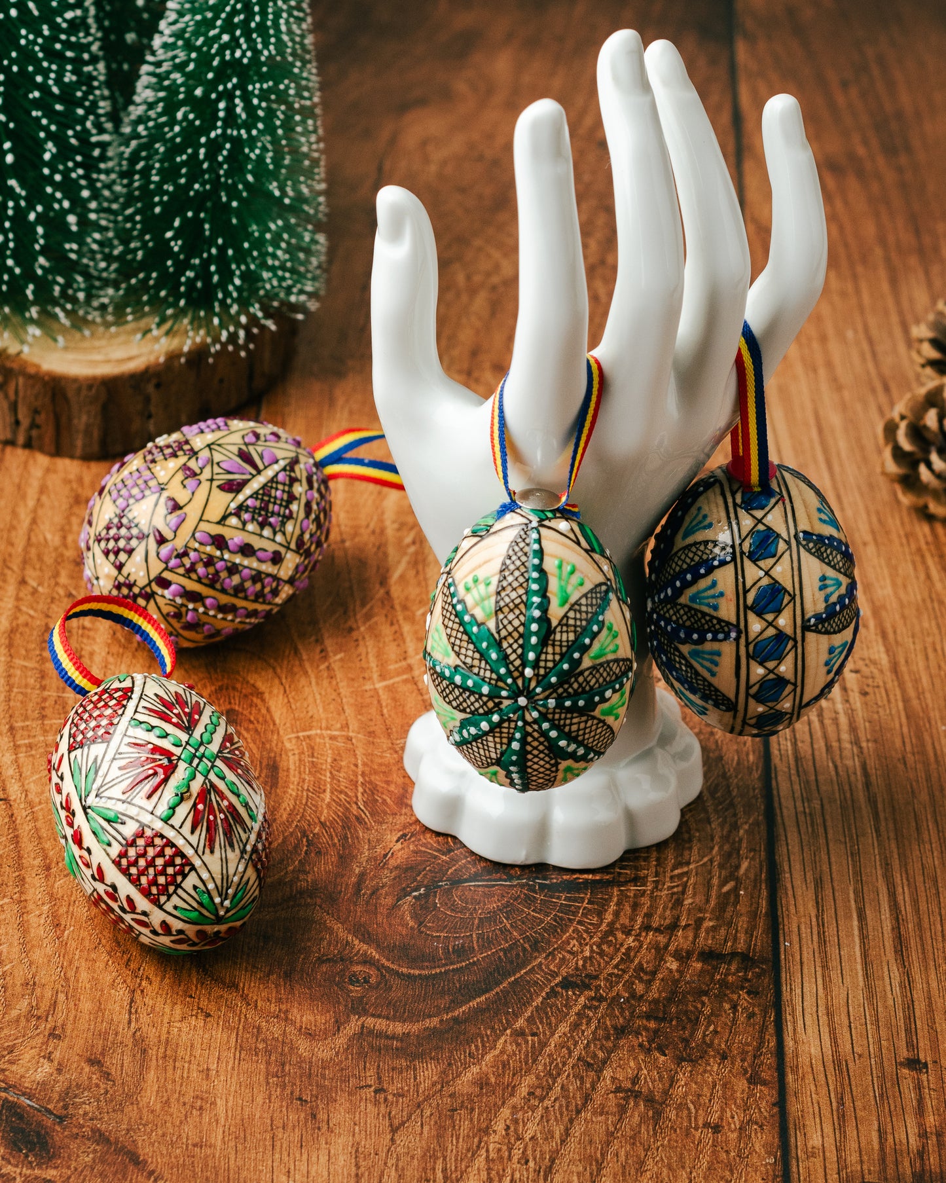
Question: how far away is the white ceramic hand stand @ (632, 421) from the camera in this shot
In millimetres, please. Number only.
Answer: 406

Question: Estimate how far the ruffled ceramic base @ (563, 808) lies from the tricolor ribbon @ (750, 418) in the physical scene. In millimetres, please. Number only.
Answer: 100

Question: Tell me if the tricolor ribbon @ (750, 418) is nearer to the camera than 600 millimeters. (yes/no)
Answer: yes

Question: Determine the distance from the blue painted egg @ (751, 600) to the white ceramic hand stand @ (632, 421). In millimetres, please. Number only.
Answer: 45

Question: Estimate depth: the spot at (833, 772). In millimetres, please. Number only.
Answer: 477

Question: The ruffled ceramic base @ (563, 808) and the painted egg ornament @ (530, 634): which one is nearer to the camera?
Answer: painted egg ornament

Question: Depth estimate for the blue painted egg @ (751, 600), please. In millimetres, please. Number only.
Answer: 410

